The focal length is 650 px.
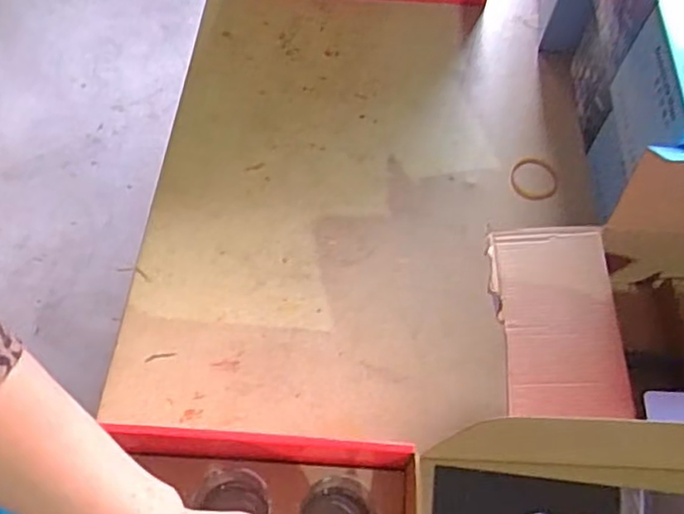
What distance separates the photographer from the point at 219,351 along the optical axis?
650 millimetres

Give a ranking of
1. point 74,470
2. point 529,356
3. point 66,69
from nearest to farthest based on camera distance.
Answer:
point 74,470 < point 529,356 < point 66,69

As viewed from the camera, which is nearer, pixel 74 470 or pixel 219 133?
pixel 74 470

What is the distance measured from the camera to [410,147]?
774mm

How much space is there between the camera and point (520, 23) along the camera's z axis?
0.89 m

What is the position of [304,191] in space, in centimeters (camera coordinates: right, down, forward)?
(-4.3, -7.4, 74.4)

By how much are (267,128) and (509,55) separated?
34.1 cm

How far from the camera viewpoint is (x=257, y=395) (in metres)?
0.63

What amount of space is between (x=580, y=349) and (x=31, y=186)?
141.0cm

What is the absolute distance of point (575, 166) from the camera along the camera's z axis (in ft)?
2.49

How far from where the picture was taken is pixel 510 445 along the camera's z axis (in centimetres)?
49.3

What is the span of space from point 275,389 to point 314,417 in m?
0.05

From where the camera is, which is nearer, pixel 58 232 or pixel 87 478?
pixel 87 478

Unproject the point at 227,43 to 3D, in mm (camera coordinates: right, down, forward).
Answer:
(-150, -278, 852)

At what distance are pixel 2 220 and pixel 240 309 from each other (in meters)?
1.10

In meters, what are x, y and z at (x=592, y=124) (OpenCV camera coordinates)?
(0.292, -0.154, 0.762)

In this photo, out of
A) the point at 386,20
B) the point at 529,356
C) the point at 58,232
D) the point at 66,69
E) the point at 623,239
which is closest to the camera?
the point at 529,356

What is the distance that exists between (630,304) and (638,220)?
0.13 meters

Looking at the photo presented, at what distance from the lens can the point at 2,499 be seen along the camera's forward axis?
34.8cm

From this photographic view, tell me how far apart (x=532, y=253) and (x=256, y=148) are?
1.125ft

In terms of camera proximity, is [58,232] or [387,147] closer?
[387,147]

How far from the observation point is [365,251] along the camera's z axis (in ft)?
2.33

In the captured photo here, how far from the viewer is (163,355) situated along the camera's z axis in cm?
64.6
